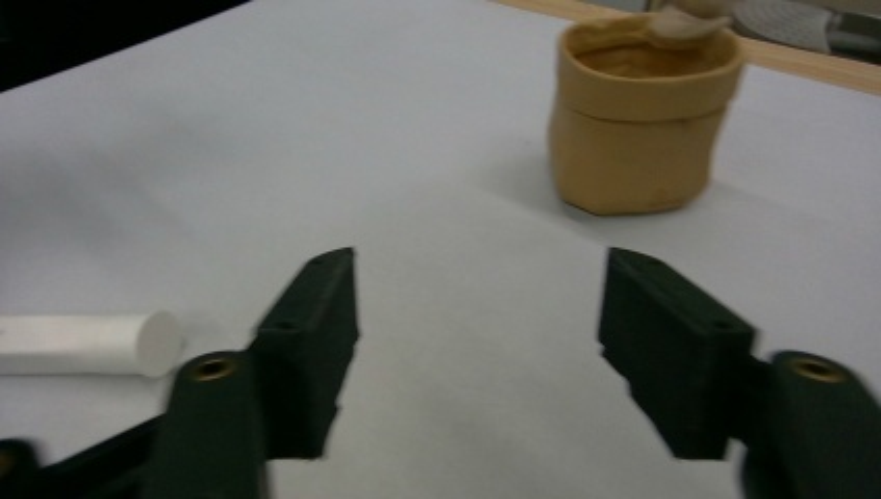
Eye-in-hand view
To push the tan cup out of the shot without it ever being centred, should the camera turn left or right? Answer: Left.
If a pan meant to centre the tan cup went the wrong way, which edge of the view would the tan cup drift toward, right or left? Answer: Right.
